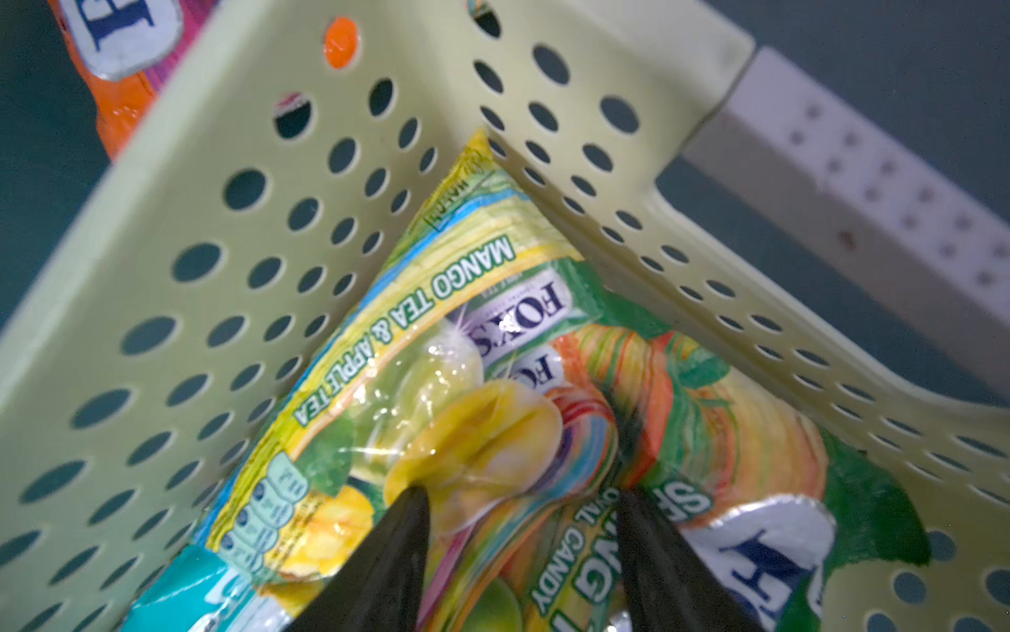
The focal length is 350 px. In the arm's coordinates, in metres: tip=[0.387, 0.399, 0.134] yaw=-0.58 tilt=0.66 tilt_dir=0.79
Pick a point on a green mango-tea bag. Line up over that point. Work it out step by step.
Green mango-tea bag: at (436, 349)
Where the gripper would land: (519, 511)
Offset right in the image ≈ -0.024 m
Offset up in the image ≈ 0.040 m
Image right, in the arm's axes = (cos(yaw), sin(yaw)) = (cos(-0.58), sin(-0.58)) = (0.836, -0.548)
Image up, in the arm's axes = (-sin(yaw), cos(yaw)) = (0.548, 0.836)
Move = offset right · image right + offset up · image up = -0.024 · (0.836, -0.548) + 0.040 · (0.548, 0.836) = (0.002, 0.047) m
New position = tip + move = (0.387, 0.399) + (0.002, 0.047) = (0.389, 0.446) m
Distance to move = √(0.002² + 0.047²) = 0.047 m
Lined up before the move (within 0.02 m)? 0.047 ≥ 0.02, so no
